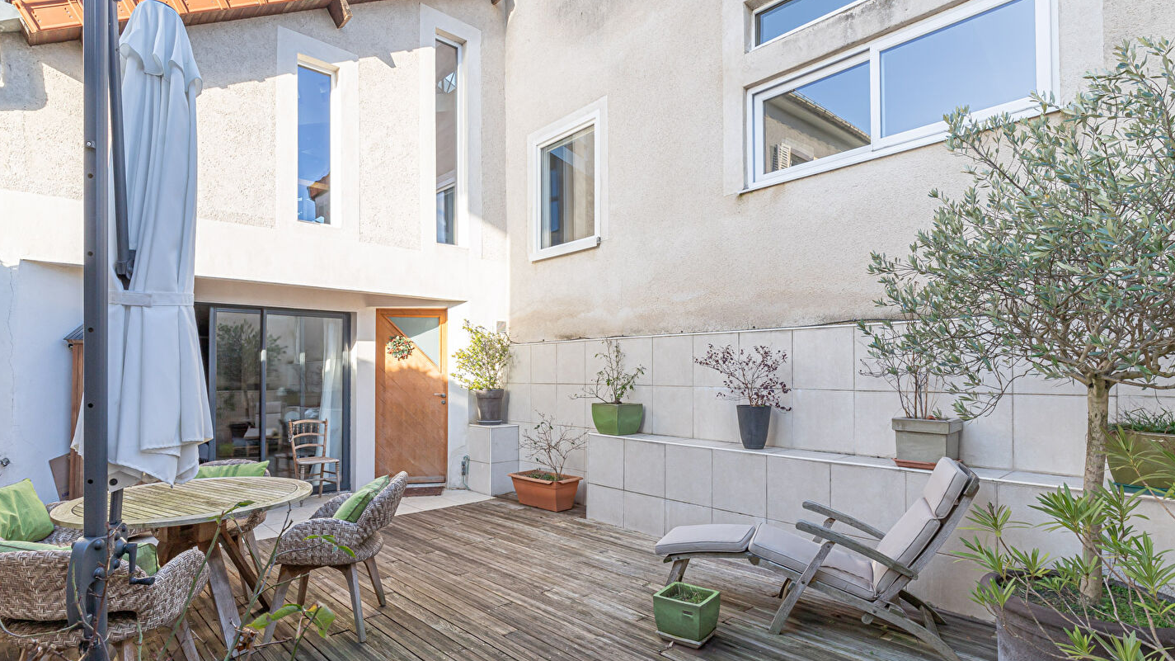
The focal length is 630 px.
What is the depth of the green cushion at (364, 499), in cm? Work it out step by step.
Edges: (383, 475), (345, 520)
Real size ~ 30.4 cm
Apparent size = sqrt((383 - 345)**2 + (520 - 475)**2) = 59 px
Distance = focal length * real size / apparent size = 630 * 30.4 / 59 = 324.6 cm
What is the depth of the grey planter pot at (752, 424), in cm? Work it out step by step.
Edges: (754, 405), (754, 449)
Real size ~ 32.8 cm
Apparent size = 449 - 405 = 44 px
Distance = focal length * real size / apparent size = 630 * 32.8 / 44 = 469.6 cm
